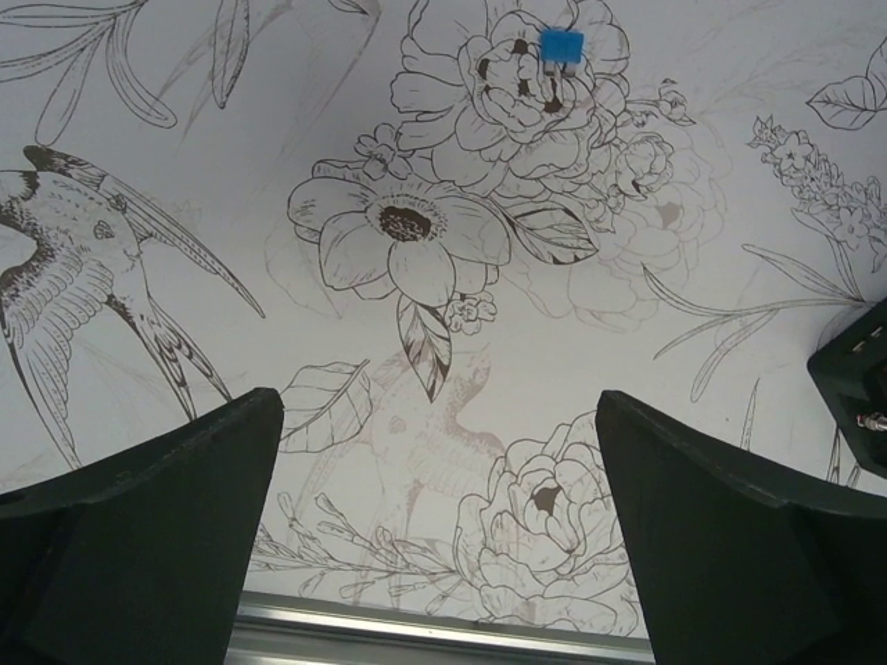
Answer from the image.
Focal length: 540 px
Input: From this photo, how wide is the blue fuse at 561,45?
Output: Something like 1.8 cm.
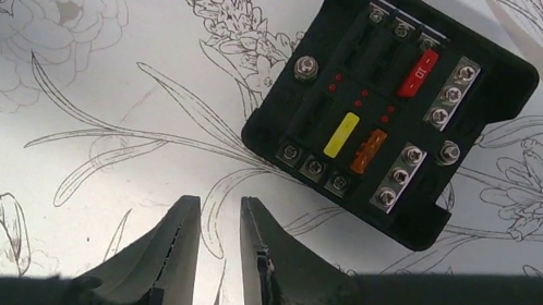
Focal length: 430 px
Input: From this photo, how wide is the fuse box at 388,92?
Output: Something like 8.6 cm.
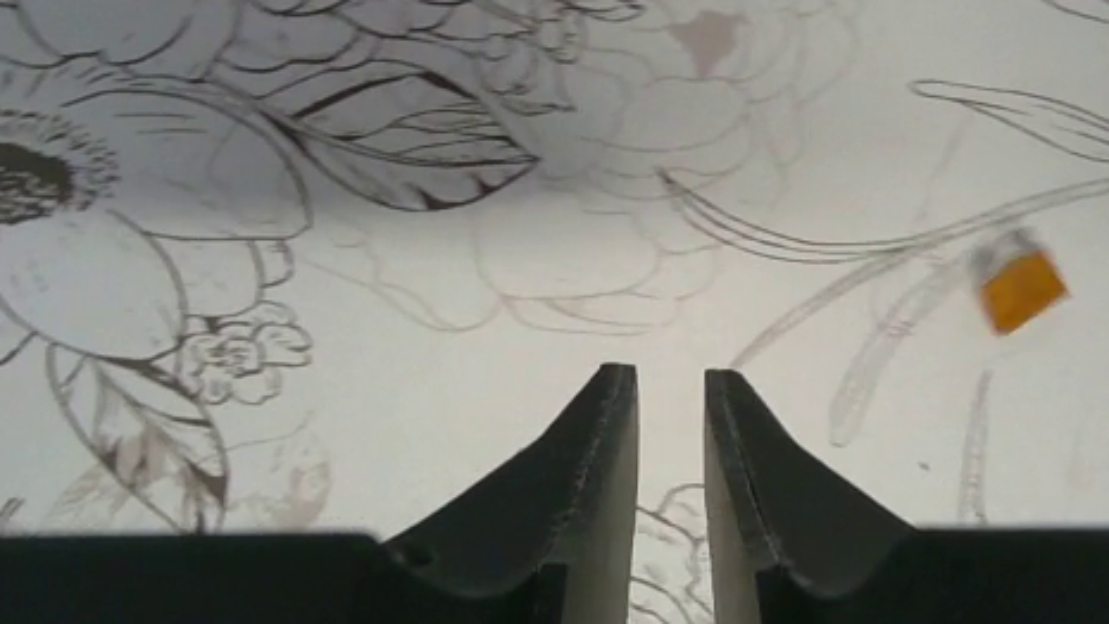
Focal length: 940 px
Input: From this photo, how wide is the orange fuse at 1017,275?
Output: Something like 1.8 cm.
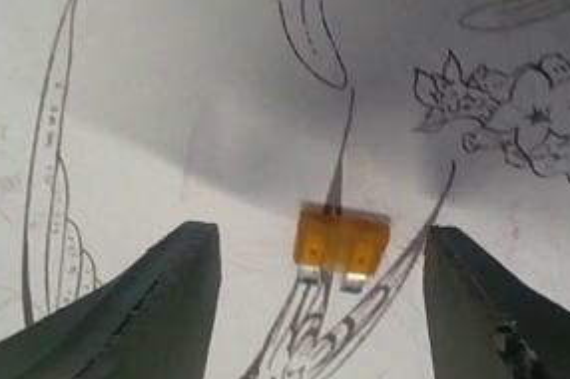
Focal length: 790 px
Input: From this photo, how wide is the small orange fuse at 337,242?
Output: Something like 1.9 cm.
